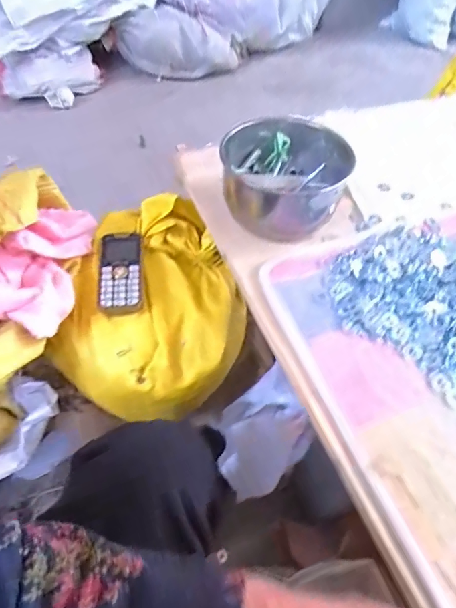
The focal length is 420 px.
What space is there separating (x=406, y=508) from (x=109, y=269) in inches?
16.83

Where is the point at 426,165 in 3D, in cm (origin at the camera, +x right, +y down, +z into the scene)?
(31.6, -22.1, 66.6)

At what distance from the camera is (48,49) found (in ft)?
5.28

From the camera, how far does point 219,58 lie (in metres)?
2.01

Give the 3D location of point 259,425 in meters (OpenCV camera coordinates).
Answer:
(0.052, 0.200, 0.685)

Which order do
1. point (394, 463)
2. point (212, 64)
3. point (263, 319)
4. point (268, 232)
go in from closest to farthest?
point (394, 463), point (263, 319), point (268, 232), point (212, 64)

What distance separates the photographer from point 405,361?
0.44 meters

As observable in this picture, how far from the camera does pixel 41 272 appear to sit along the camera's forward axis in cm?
53.1

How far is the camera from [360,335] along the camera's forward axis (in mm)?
456

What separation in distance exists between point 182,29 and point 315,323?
2.03m

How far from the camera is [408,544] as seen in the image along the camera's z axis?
0.33m

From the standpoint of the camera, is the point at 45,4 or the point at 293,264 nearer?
the point at 293,264

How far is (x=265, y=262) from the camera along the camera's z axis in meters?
0.52

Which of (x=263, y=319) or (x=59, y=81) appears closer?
(x=263, y=319)

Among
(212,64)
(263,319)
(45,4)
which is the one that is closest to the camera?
(263,319)

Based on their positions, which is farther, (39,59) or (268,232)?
(39,59)

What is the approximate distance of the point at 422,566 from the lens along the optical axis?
32.3cm

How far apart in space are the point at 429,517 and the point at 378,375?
13.1 cm

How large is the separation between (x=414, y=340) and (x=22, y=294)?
0.44 meters

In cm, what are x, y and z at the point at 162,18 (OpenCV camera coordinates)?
(-26.2, -115.1, 168.6)

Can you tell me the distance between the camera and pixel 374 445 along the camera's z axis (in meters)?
0.38

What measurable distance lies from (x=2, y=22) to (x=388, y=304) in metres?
1.86

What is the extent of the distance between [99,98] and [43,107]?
27.0 centimetres
